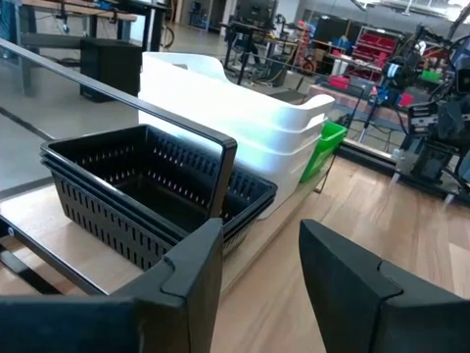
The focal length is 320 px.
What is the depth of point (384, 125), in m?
1.602
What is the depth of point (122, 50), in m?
2.652
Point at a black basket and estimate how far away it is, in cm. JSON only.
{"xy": [136, 179], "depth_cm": 32.5}
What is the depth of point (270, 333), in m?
0.269
